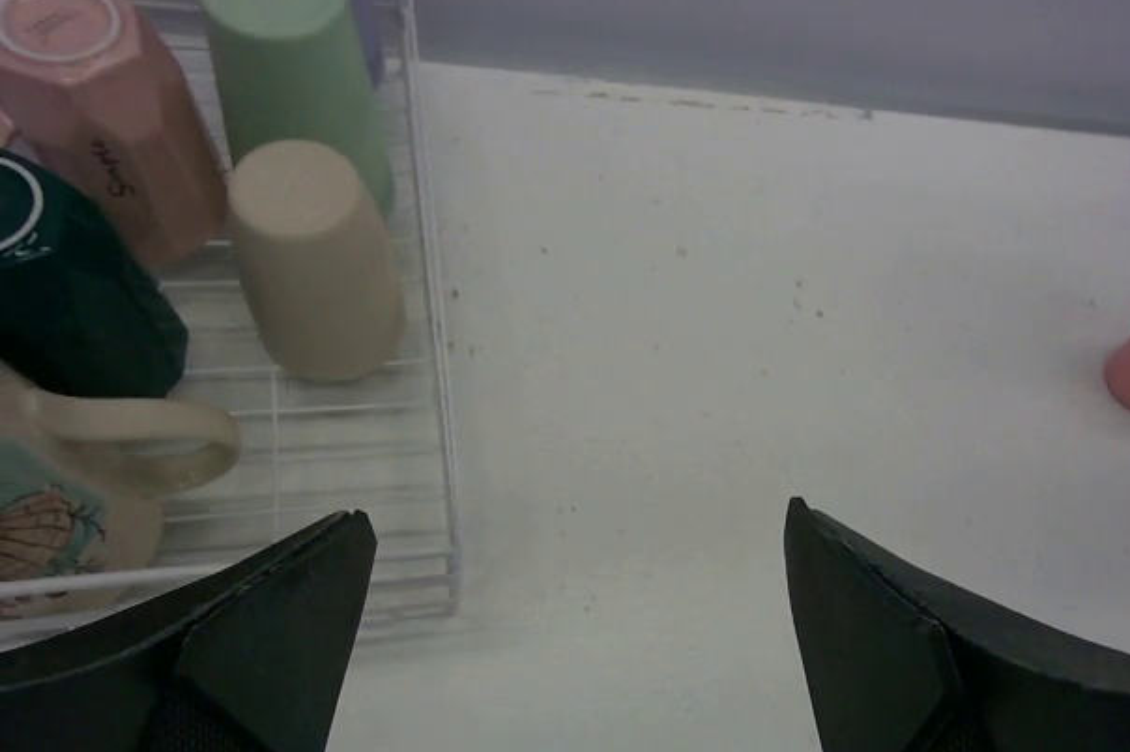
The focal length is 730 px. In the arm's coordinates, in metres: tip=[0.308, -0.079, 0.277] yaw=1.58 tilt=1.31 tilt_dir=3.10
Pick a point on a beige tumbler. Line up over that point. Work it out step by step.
Beige tumbler: pixel (313, 257)
Going straight down, the gripper lands at: (496, 711)
Error right in the picture ≈ -0.094 m
Error up in the picture ≈ 0.159 m
Picture right, in the arm's axes = (cos(yaw), sin(yaw)) = (cos(1.58), sin(1.58)) = (-0.009, 1.000)
Picture up, in the arm's axes = (-sin(yaw), cos(yaw)) = (-1.000, -0.009)
Move = error right * picture right + error up * picture up = -0.094 * (-0.009, 1.000) + 0.159 * (-1.000, -0.009) = (-0.158, -0.095) m
Goal = tip + move = (0.308, -0.079) + (-0.158, -0.095) = (0.150, -0.174) m
Distance to move = sqrt((-0.158)^2 + (-0.095)^2) = 0.184 m
Lined up already (within 0.02 m)? 0.184 >= 0.02, so no
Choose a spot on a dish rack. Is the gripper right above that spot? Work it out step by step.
Dish rack: pixel (363, 444)
Going straight down, the gripper lands at: (496, 711)
Error right in the picture ≈ -0.085 m
Error up in the picture ≈ 0.142 m
Picture right, in the arm's axes = (cos(yaw), sin(yaw)) = (cos(1.58), sin(1.58)) = (-0.009, 1.000)
Picture up, in the arm's axes = (-sin(yaw), cos(yaw)) = (-1.000, -0.009)
Move = error right * picture right + error up * picture up = -0.085 * (-0.009, 1.000) + 0.142 * (-1.000, -0.009) = (-0.141, -0.086) m
Goal = tip + move = (0.308, -0.079) + (-0.141, -0.086) = (0.167, -0.165) m
Distance to move = sqrt((-0.141)^2 + (-0.086)^2) = 0.165 m
Lined up (within 0.02 m)? 0.165 >= 0.02, so no
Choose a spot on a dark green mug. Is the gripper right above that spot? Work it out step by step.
Dark green mug: pixel (88, 328)
Going straight down, the gripper lands at: (496, 711)
Error right in the picture ≈ -0.180 m
Error up in the picture ≈ 0.130 m
Picture right, in the arm's axes = (cos(yaw), sin(yaw)) = (cos(1.58), sin(1.58)) = (-0.009, 1.000)
Picture up, in the arm's axes = (-sin(yaw), cos(yaw)) = (-1.000, -0.009)
Move = error right * picture right + error up * picture up = -0.180 * (-0.009, 1.000) + 0.130 * (-1.000, -0.009) = (-0.128, -0.181) m
Goal = tip + move = (0.308, -0.079) + (-0.128, -0.181) = (0.180, -0.260) m
Distance to move = sqrt((-0.128)^2 + (-0.181)^2) = 0.222 m
Lined up (within 0.02 m)? 0.222 >= 0.02, so no
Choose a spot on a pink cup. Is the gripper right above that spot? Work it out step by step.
Pink cup: pixel (94, 88)
Going straight down, the gripper lands at: (496, 711)
Error right in the picture ≈ -0.189 m
Error up in the picture ≈ 0.222 m
Picture right, in the arm's axes = (cos(yaw), sin(yaw)) = (cos(1.58), sin(1.58)) = (-0.009, 1.000)
Picture up, in the arm's axes = (-sin(yaw), cos(yaw)) = (-1.000, -0.009)
Move = error right * picture right + error up * picture up = -0.189 * (-0.009, 1.000) + 0.222 * (-1.000, -0.009) = (-0.220, -0.191) m
Goal = tip + move = (0.308, -0.079) + (-0.220, -0.191) = (0.088, -0.270) m
Distance to move = sqrt((-0.220)^2 + (-0.191)^2) = 0.291 m
Lined up (within 0.02 m)? 0.291 >= 0.02, so no
